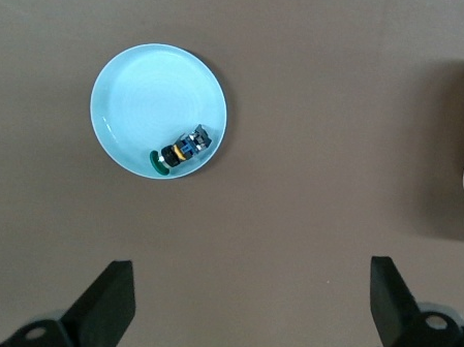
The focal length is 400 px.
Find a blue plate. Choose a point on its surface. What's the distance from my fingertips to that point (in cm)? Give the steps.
Where the fingertips would meet: pixel (255, 266), depth ≈ 16.4 cm
Blue plate: pixel (154, 92), depth ≈ 54.7 cm
Forward = object depth − fingertip depth = 54.7 − 16.4 = 38.3 cm
Right of the fingertips ≈ -16.1 cm
Down from the fingertips ≈ -9.3 cm
Straight-line distance = √(forward² + right² + down²) = √(38.3² + (-16.1)² + (-9.3)²) = 42.6 cm
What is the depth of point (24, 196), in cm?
58.1
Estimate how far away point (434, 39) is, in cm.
52.4
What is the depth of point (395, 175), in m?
0.559
